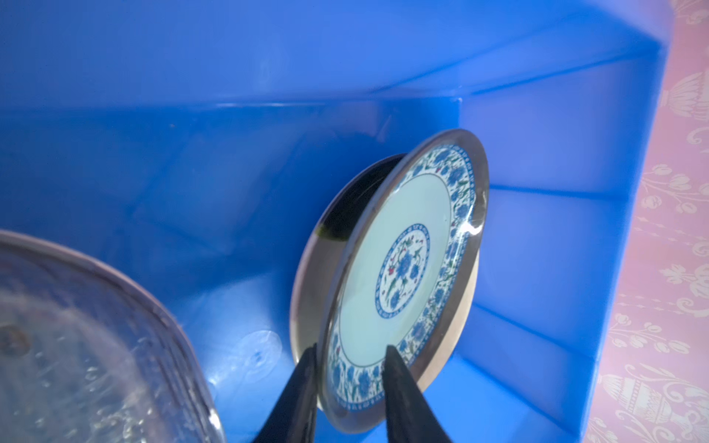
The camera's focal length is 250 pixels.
Left of the end effector or right of it, where's the blue bin @ (193, 120)? Tell me briefly.
=> Pretty sure it's left.
Left of the end effector or right of it, where's the patterned plate @ (404, 275)? Tell me briefly.
=> Pretty sure it's right.
Advance the TCP 2 cm along its approach direction: would it remain short of the blue bin @ (193, 120)? Answer yes or no.
=> yes
Tell me the distance from the camera to the patterned plate @ (404, 275). A rough figure will do. Tell me briefly.
=> Approximately 15 cm.
